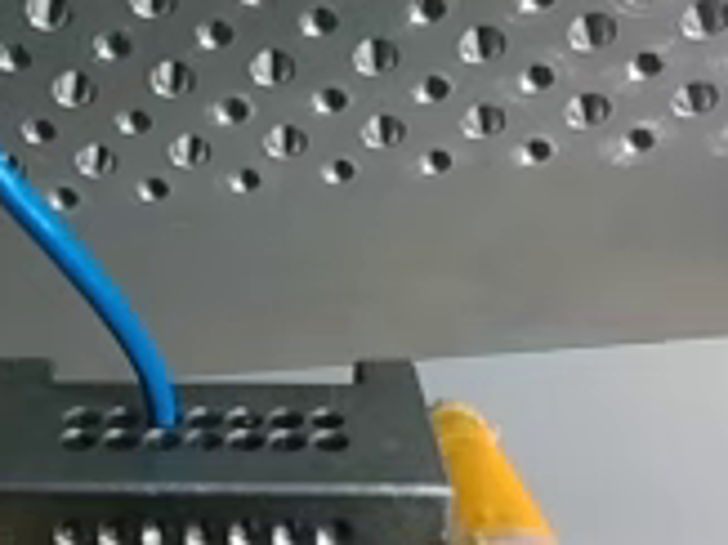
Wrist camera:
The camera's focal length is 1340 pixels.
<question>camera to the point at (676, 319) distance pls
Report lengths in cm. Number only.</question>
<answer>32.7</answer>
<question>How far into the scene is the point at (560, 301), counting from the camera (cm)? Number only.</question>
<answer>32.1</answer>
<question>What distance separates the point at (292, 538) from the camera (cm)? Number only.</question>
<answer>10.9</answer>
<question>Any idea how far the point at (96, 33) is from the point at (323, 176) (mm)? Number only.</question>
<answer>60</answer>
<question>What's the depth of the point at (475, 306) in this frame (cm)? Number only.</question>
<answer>32.0</answer>
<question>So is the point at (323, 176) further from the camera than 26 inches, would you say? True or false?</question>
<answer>False.</answer>
